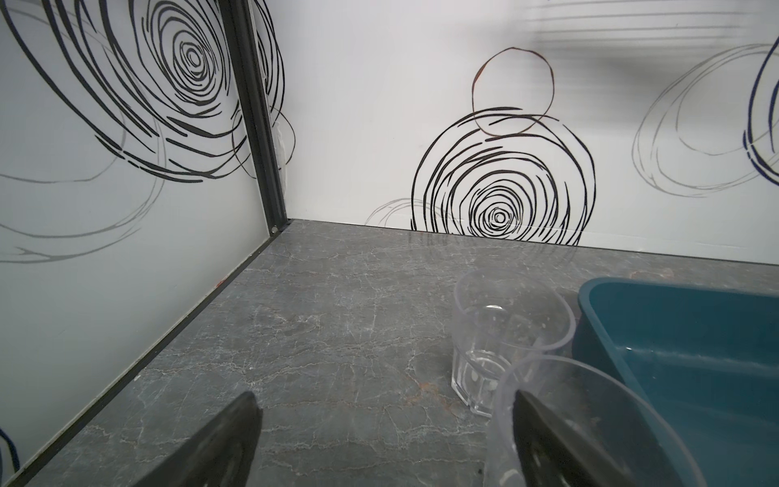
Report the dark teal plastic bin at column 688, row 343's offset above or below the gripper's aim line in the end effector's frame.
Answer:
The gripper's vertical error to the dark teal plastic bin at column 688, row 343, expressed in its own frame, is 103 mm down.
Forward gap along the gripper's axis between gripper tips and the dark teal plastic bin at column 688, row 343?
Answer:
Only counting the approach direction, the dark teal plastic bin at column 688, row 343 is forward of the fingertip plane by 127 mm.
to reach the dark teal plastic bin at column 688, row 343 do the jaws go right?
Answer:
yes
